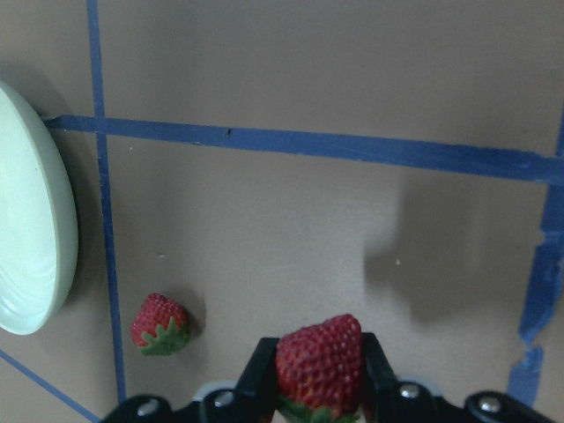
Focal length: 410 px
distance camera the red strawberry @ [159, 332]
Tell me briefly.
Answer:
The depth is 22 cm.
distance camera the plate
Tell me briefly.
Answer:
The depth is 30 cm.
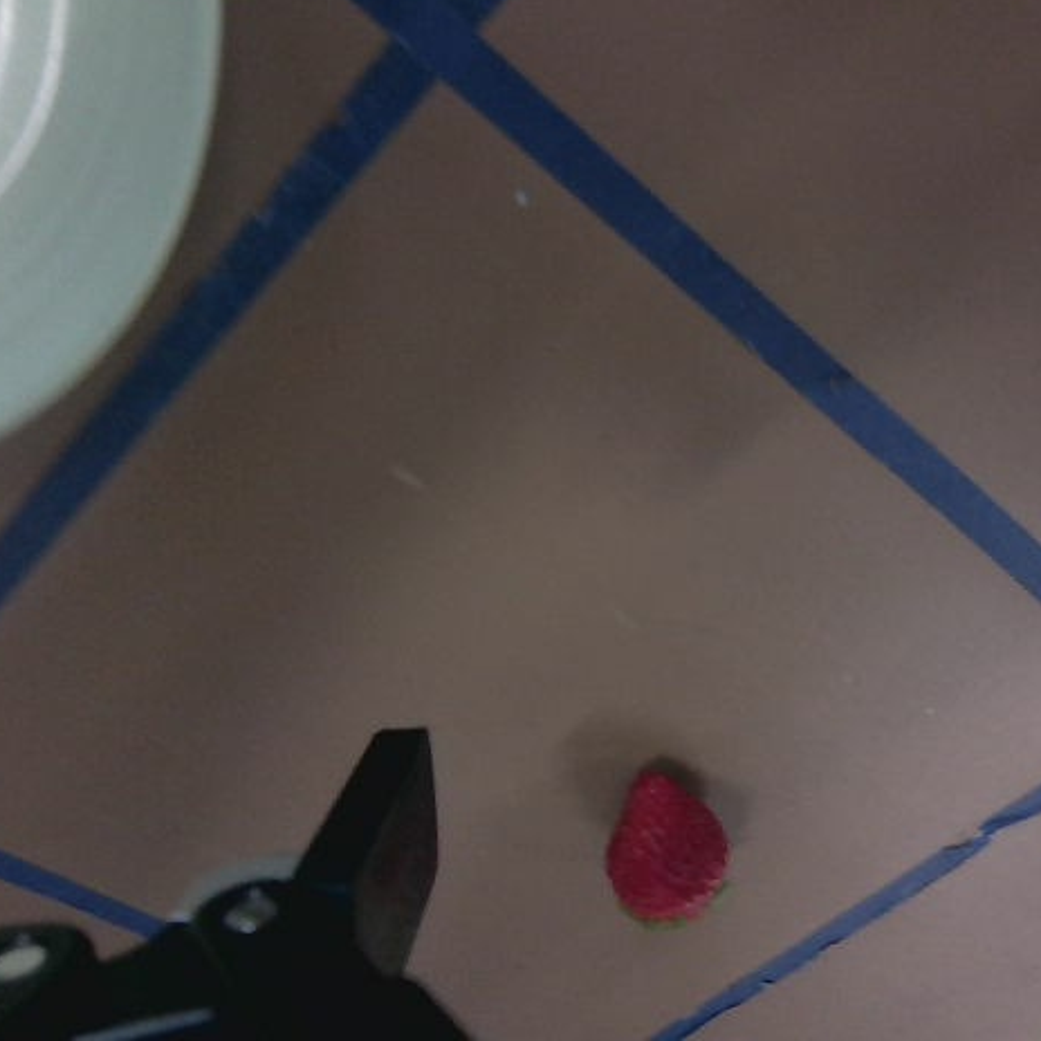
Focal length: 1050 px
distance camera the red strawberry
Tell me briefly.
Answer:
The depth is 26 cm.
distance camera the plate
Tell me briefly.
Answer:
The depth is 16 cm.
